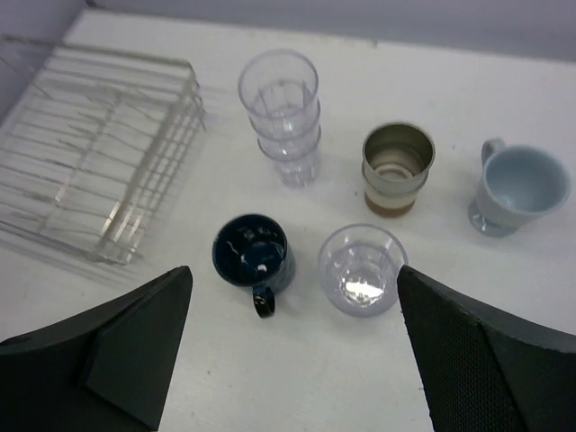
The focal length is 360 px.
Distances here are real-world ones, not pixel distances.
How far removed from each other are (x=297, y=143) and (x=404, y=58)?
0.30 metres

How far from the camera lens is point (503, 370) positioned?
0.07 meters

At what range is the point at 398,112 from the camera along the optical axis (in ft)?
1.77

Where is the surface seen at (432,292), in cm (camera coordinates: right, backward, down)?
(4.3, -11.1, 2.3)

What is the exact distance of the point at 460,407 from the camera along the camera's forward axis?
0.09m

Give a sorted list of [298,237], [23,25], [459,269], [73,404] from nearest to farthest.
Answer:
[73,404]
[459,269]
[298,237]
[23,25]

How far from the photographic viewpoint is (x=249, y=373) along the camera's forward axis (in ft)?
1.43

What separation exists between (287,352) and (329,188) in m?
0.23

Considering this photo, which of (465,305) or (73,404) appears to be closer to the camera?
(73,404)

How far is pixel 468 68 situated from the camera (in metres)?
0.55

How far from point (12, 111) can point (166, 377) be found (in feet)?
2.65

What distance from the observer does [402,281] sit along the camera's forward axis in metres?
0.14

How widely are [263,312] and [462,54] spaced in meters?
0.51

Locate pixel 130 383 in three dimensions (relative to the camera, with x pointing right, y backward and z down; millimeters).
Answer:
(-46, -97, 45)

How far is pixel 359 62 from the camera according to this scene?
590 mm

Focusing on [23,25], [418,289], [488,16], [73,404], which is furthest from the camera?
[23,25]

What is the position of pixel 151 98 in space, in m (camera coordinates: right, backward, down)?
(-0.259, -0.634, -0.222)

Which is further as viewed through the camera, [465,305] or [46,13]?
[46,13]

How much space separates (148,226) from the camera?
53.6 cm

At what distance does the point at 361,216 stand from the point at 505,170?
0.18 m

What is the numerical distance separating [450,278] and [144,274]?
0.42 metres

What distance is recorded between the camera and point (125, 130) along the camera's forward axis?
0.62 meters

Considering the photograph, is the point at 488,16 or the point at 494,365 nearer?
the point at 494,365
